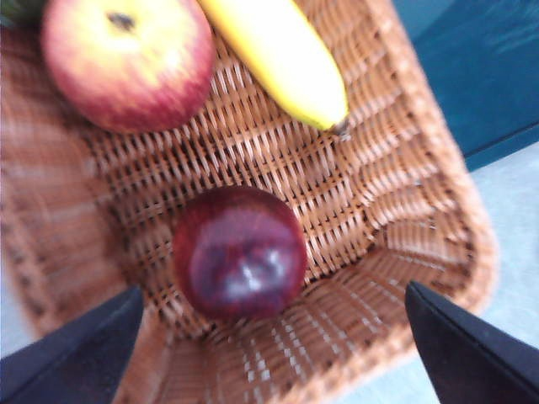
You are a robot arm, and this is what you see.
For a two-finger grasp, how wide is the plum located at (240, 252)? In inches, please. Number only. 2.3
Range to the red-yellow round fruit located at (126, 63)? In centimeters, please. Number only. 14.8
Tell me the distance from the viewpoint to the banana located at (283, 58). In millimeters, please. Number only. 184
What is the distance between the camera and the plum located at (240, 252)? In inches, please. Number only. 6.0
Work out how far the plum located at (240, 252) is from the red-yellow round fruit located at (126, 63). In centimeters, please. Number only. 8.5
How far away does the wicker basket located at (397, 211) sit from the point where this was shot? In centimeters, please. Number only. 20.8
